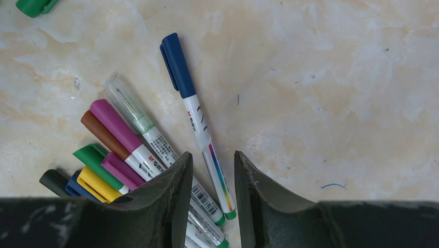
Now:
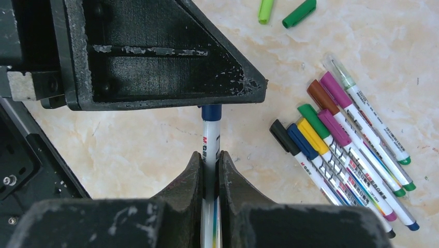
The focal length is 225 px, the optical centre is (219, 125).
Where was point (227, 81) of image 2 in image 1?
moved
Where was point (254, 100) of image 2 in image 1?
moved
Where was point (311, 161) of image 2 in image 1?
hidden
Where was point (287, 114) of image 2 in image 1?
[68, 158]
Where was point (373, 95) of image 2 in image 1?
[181, 123]
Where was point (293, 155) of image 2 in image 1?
hidden
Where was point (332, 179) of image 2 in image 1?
hidden
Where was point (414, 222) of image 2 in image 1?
out of view
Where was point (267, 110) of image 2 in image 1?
[40, 153]
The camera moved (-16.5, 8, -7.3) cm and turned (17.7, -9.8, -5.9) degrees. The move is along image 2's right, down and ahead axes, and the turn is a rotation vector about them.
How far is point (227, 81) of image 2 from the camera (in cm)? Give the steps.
In image 1: it moved, so can't triangulate
Estimated depth ≈ 10.4 cm
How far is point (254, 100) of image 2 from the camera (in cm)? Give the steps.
In image 1: it moved, so can't triangulate
Estimated depth ≈ 11.0 cm
